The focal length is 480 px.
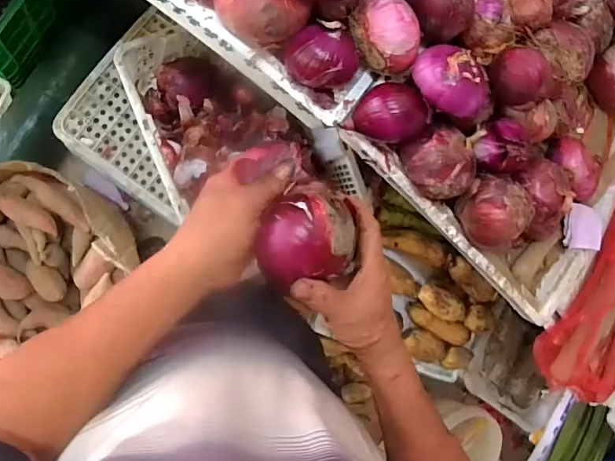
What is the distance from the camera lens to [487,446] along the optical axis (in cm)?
134.9

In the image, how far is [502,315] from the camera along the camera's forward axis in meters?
1.302

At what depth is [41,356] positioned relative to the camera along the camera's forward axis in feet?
1.043

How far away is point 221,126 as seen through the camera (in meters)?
0.864

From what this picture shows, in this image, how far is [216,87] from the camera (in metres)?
0.898

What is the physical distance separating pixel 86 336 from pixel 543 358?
31.18 inches

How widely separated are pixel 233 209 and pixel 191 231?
0.130 ft

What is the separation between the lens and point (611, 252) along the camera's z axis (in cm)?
75.2

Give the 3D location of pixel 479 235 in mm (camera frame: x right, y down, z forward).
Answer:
(222, 3, 592)

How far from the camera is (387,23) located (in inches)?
19.44

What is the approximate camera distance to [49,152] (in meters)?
1.078

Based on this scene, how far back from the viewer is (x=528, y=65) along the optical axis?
50.9 centimetres

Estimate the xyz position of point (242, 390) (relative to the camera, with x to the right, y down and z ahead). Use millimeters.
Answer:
(-46, 116, 334)

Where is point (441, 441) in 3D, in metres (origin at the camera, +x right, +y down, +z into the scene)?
(0.137, 0.202, 0.428)
